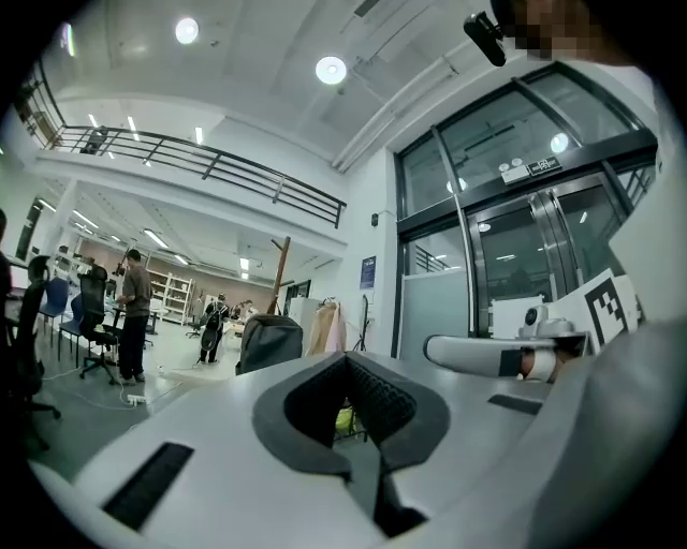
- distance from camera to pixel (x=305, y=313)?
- Pixel (x=305, y=313) sits about 2.97 m away.
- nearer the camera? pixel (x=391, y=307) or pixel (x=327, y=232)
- Pixel (x=391, y=307).
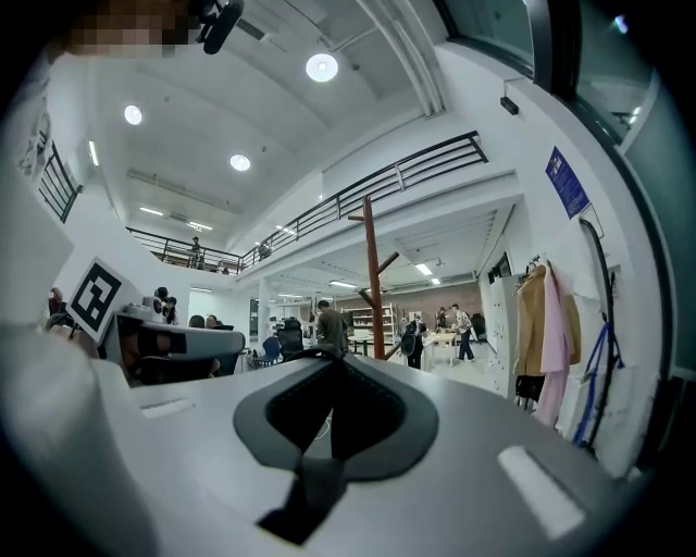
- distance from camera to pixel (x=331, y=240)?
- Pixel (x=331, y=240) sits about 2.88 m away.
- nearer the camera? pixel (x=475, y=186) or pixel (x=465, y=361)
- Pixel (x=475, y=186).
